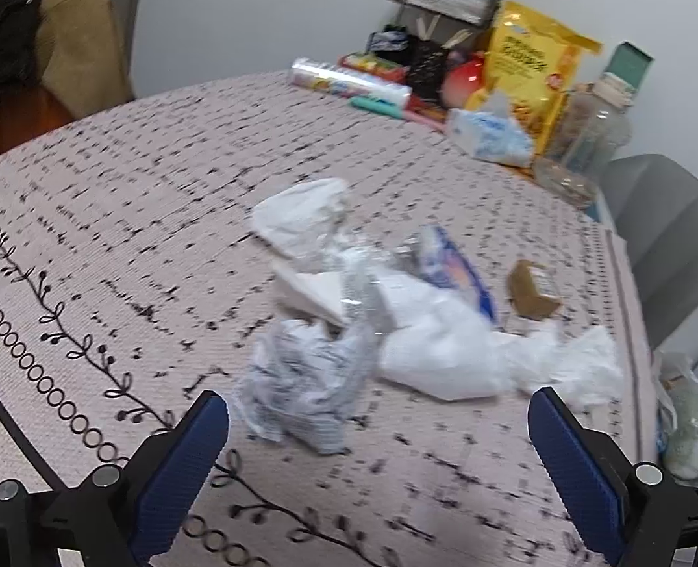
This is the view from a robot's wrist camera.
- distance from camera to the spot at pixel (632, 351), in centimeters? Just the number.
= 32.4
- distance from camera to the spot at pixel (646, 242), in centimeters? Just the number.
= 75.0
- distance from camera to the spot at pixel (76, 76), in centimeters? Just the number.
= 46.4
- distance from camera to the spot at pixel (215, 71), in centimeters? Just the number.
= 128.5
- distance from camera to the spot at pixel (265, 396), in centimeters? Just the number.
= 15.8
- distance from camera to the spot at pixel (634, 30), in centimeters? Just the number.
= 65.4
